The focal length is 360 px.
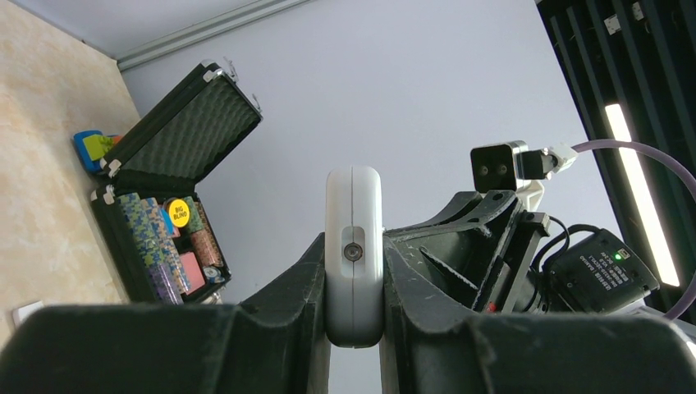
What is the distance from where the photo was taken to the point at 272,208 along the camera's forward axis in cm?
80.3

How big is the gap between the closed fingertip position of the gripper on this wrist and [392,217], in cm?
68.4

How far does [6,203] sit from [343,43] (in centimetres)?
66.4

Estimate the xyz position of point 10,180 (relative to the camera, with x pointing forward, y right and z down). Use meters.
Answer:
(0.363, -0.356, -0.017)

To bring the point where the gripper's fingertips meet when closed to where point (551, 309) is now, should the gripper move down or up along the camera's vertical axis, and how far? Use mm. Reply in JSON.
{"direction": "down", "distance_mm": 68}

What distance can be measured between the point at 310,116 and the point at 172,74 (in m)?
0.317

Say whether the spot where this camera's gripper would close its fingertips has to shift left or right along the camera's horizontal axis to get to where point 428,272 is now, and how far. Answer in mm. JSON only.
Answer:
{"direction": "right", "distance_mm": 47}

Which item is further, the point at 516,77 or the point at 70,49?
the point at 516,77

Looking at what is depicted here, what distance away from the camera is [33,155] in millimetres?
405

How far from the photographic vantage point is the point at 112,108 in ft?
2.043

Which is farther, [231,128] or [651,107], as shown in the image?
[651,107]

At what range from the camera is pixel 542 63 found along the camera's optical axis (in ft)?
2.777

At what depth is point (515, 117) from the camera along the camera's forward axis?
33.27 inches

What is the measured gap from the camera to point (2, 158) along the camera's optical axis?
366 mm

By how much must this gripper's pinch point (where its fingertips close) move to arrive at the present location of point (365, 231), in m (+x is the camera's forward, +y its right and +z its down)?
(-0.045, 0.003, -0.009)

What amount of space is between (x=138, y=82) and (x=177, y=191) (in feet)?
0.988

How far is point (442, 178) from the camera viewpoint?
2.738ft

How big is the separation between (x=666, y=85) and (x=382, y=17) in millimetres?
1877

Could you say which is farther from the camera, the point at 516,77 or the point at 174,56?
the point at 516,77

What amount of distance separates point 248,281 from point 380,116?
0.481 metres

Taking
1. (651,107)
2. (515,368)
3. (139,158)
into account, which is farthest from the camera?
(651,107)

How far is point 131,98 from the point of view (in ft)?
2.530

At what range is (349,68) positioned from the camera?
0.810 metres

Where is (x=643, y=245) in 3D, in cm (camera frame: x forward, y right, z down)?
(215.5, 178.4, 29.5)

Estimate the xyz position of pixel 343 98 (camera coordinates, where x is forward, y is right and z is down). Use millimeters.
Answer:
(810, -23, -226)

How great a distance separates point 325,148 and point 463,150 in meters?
0.324

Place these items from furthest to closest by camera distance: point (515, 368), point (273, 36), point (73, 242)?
point (273, 36), point (73, 242), point (515, 368)
